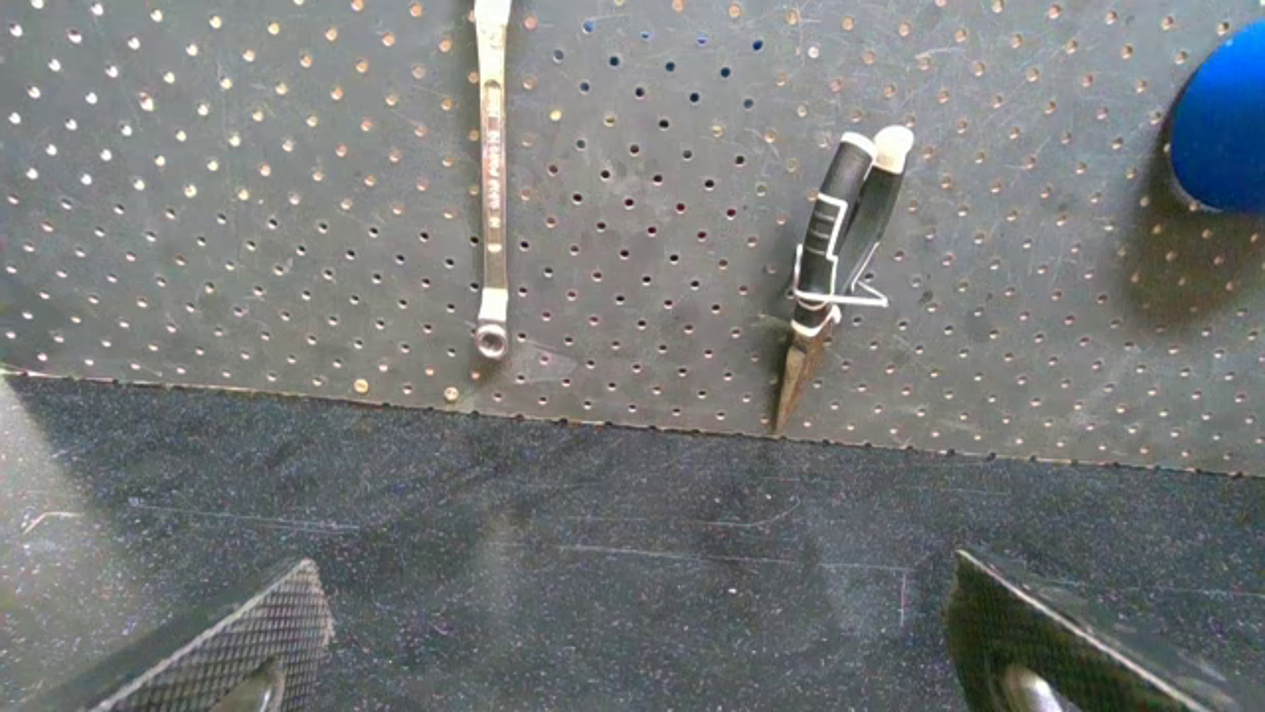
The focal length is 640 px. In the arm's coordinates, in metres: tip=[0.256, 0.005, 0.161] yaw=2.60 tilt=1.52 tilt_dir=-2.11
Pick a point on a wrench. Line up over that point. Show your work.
Wrench: at (489, 178)
Going straight down, the gripper lands: below the image
Gap right in the image ~ -0.073 m
Gap up in the image ~ 0.248 m
Image right, in the arm's axes = (cos(yaw), sin(yaw)) = (cos(2.60), sin(2.60)) = (-0.857, 0.516)
Image up, in the arm's axes = (-sin(yaw), cos(yaw)) = (-0.516, -0.857)
Move = gap right * image right + gap up * image up = -0.073 * (-0.857, 0.516) + 0.248 * (-0.516, -0.857) = (-0.065, -0.250) m
Goal = tip + move = (0.256, 0.005) + (-0.065, -0.250) = (0.191, -0.245) m
Distance to move = sqrt((-0.065)**2 + (-0.250)**2) = 0.258 m
Lined up before moving (within 0.02 m)? 0.258 >= 0.02, so no
